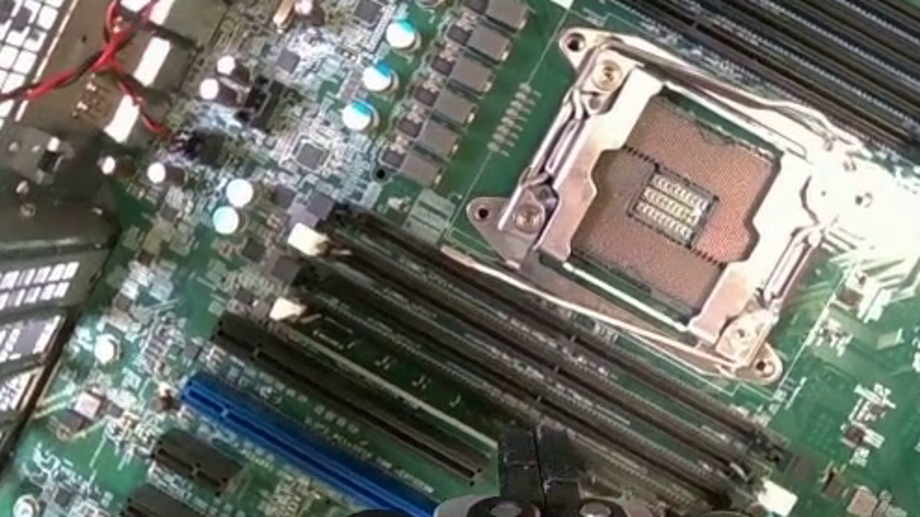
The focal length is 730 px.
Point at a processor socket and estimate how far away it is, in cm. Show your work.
Position in the image: (670, 212)
Edge pixels: (537, 149), (804, 260)
Span in pixels = sqrt((804 - 537)^2 + (260 - 149)^2) = 289 px
True span: about 8.2 cm
Distance = focal length * true span / span in pixels = 730 * 8.2 / 289 = 20.7 cm
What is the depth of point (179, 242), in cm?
22.2
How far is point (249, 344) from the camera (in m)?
0.212
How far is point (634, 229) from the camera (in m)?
0.210
